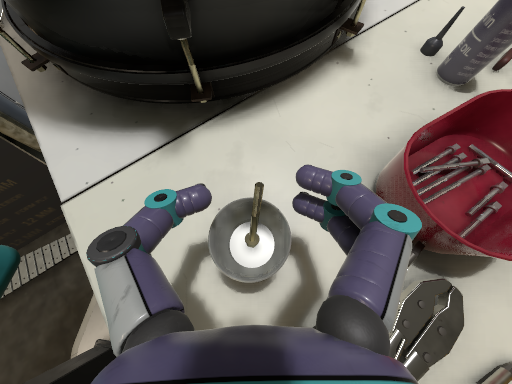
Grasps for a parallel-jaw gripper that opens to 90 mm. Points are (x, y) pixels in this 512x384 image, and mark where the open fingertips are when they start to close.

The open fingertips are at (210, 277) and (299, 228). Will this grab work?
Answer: Yes

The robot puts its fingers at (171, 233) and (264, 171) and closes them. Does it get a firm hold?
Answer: No

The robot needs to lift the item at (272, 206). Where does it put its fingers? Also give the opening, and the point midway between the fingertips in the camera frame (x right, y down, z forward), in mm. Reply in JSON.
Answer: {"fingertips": [[200, 258], [298, 222]], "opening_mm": 78, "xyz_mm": [-4, 36, 141]}

